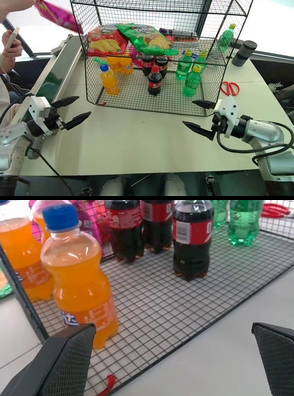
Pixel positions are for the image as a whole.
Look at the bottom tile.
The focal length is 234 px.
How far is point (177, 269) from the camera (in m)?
0.381
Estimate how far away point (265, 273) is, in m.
0.387
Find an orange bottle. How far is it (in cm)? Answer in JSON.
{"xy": [79, 283], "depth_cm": 23.4}
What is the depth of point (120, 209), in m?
0.376
